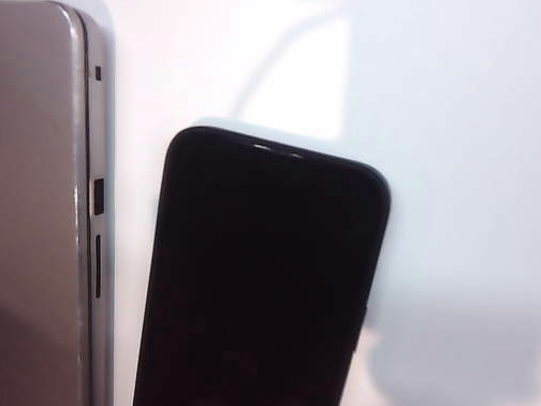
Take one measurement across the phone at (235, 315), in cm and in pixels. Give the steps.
Real size: about 8.4 cm
Opposite edges: (146, 304), (359, 332)
Apparent size = sqrt((359 - 146)^2 + (332 - 304)^2) = 215 px
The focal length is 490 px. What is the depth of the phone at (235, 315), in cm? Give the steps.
Depth = focal length * real size / apparent size = 490 * 8.4 / 215 = 19.1 cm
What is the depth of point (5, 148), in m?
0.184
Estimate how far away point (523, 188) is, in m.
0.158
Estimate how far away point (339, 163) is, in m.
0.162
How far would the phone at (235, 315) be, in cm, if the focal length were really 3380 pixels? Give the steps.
Depth = focal length * real size / apparent size = 3380 * 8.4 / 215 = 132.1 cm
